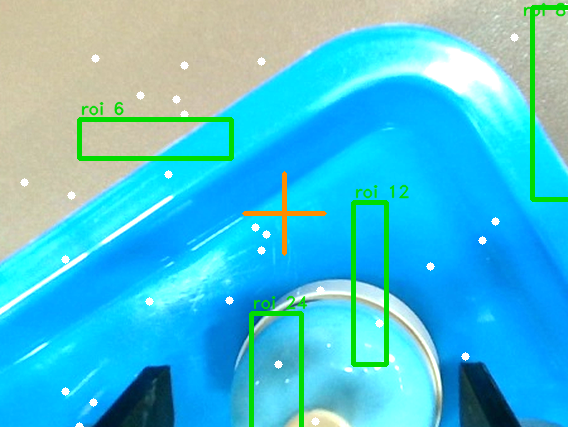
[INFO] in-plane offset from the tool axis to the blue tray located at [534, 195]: Right 2.3 inches; up 2.5 inches
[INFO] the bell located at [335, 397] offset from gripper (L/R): Right 0.3 inches
